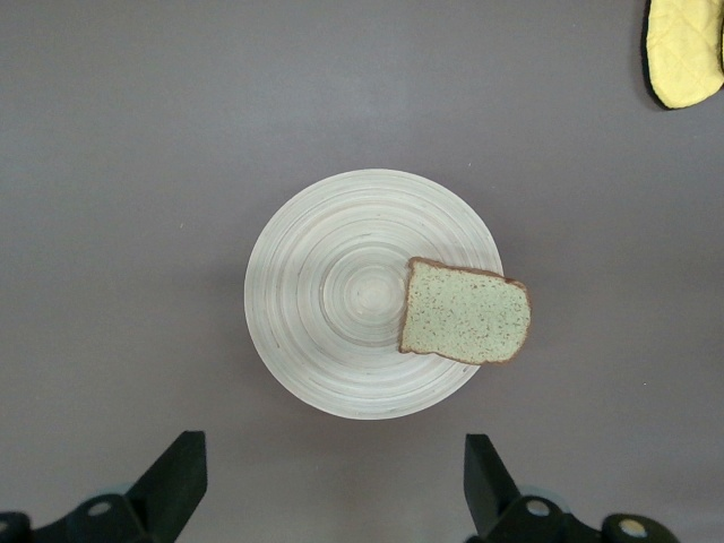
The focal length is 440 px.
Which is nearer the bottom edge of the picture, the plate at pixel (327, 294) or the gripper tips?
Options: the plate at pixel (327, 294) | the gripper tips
the gripper tips
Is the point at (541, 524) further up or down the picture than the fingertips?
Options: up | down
down
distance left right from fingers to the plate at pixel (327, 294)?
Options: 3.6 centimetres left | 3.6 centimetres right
3.6 centimetres left
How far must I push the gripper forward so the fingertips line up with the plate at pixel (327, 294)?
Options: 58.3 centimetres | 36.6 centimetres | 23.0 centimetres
36.6 centimetres
